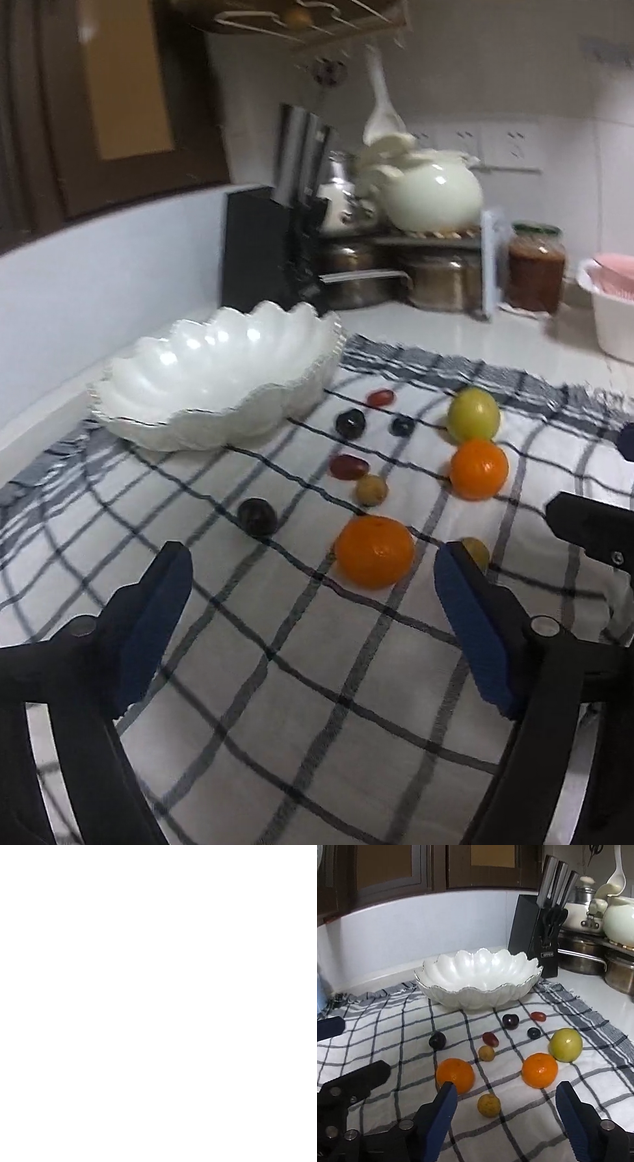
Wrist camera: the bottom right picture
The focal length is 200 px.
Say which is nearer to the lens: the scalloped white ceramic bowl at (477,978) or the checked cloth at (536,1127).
The checked cloth is nearer.
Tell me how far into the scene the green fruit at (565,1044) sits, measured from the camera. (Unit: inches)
9.8 in from the camera.
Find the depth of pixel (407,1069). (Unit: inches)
Close to 10.9 in.
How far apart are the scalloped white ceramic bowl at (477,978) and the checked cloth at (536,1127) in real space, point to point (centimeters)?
About 41.3 cm apart.
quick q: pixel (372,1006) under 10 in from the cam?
no
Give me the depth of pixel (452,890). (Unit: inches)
23.0 in from the camera.
